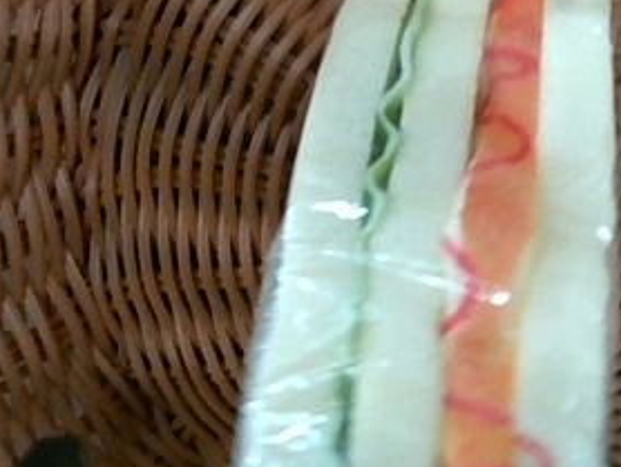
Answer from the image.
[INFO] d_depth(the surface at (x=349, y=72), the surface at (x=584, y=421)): 1.2 in
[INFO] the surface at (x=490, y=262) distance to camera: 5.0 in
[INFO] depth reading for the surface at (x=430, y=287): 5.0 in
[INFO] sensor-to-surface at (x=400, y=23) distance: 6.0 in
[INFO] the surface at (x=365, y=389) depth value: 4.9 in
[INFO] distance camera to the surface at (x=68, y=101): 7.5 in
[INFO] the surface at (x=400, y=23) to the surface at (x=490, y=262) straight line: 2.0 in
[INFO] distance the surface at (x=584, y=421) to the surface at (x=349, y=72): 2.7 in
